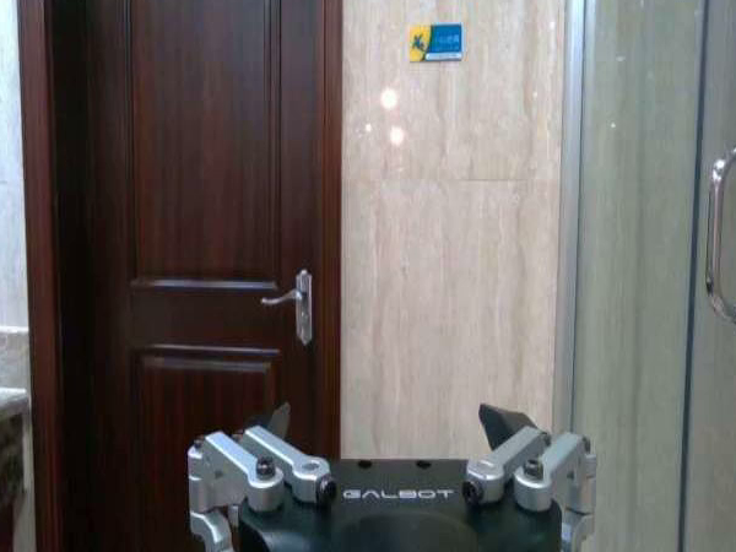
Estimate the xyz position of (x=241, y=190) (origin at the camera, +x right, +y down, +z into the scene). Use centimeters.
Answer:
(-32.9, -16.6, 103.2)

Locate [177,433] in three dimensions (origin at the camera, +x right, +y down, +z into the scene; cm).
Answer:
(-51.9, 32.2, 107.1)

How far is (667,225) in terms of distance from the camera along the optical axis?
577mm

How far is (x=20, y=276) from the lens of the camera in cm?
99.2

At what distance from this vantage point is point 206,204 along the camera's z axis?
41.07 inches

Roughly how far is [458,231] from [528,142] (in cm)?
20.9

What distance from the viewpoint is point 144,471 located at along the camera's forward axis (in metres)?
1.085

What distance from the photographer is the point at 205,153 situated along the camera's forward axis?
1039 millimetres

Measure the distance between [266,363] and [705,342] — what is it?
88.2 cm

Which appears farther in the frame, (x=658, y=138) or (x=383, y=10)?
(x=383, y=10)

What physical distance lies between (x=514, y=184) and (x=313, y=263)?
1.635 feet

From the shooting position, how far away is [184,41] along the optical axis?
103.4cm

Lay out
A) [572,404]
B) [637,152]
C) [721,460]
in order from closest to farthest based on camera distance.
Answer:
[721,460]
[637,152]
[572,404]

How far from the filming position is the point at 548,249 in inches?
34.46

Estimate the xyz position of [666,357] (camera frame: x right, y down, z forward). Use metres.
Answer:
(0.428, 0.088, 0.566)

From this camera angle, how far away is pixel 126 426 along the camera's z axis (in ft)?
3.551

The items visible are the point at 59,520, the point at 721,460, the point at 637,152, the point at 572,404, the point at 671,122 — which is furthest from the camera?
the point at 59,520

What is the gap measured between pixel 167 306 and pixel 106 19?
59.2cm

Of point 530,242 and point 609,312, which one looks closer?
point 609,312

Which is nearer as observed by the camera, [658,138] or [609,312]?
[658,138]

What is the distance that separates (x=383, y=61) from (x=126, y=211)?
29.13 inches

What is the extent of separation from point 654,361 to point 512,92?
0.504 metres

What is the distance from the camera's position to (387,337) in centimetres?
91.1
